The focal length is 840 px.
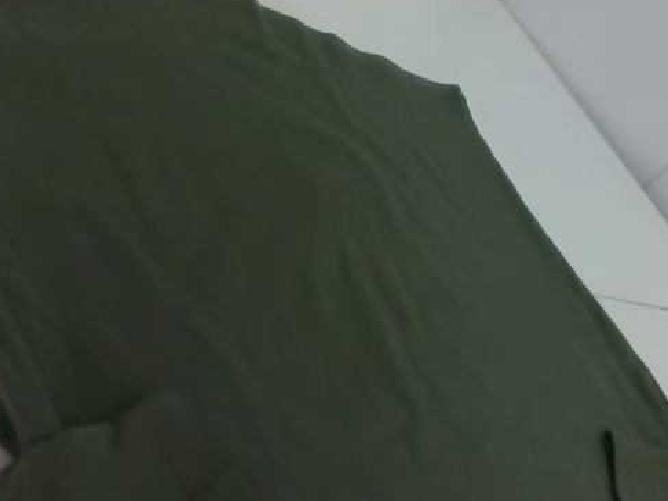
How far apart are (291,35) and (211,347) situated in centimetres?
36.7

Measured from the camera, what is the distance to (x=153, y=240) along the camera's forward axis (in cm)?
39.8

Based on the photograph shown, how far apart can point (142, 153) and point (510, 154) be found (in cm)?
45.5

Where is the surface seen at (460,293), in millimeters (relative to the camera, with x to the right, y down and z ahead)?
(83, 28, 548)

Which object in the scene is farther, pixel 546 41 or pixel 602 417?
pixel 546 41

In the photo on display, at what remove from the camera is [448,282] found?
549 millimetres

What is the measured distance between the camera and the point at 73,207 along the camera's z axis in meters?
0.380

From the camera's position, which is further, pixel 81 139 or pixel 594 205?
pixel 594 205

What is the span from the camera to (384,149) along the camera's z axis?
0.629 meters

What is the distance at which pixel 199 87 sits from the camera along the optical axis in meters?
0.523

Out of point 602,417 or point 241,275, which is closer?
point 241,275

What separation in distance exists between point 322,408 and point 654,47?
810mm

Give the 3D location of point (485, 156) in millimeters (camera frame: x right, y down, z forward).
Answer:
(135, -84, 748)

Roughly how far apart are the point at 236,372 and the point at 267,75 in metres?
0.285

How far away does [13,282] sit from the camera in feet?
1.071

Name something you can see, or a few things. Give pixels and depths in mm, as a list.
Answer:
- shirt (243, 270): 424 mm

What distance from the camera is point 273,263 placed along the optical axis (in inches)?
17.46

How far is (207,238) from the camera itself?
42.4cm
